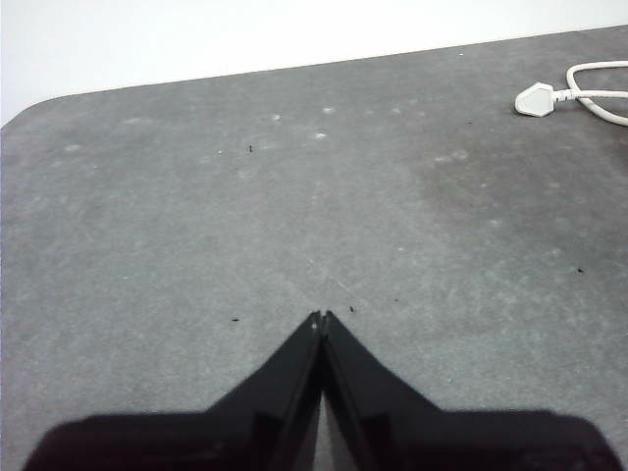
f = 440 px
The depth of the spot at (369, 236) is three hundred thirty-five millimetres.
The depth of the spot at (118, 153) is five hundred one millimetres.
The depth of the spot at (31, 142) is five hundred fifty-one millimetres.
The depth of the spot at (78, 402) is two hundred forty-three millimetres.
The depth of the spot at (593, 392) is two hundred nineteen millimetres.
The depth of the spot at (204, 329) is two hundred seventy-seven millimetres.
